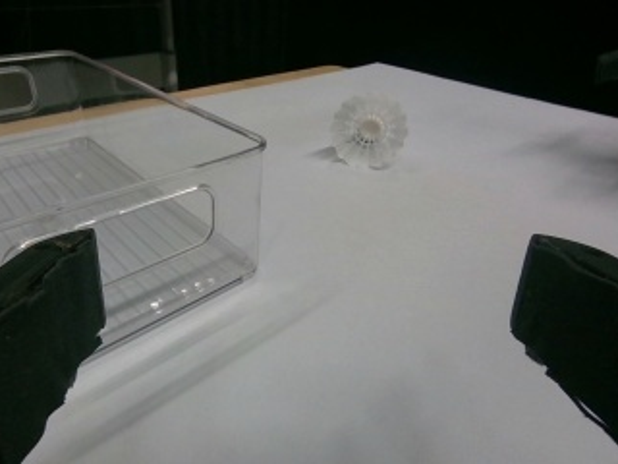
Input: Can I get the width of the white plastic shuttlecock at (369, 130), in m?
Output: 0.064 m
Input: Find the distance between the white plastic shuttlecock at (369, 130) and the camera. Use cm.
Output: 37.2 cm
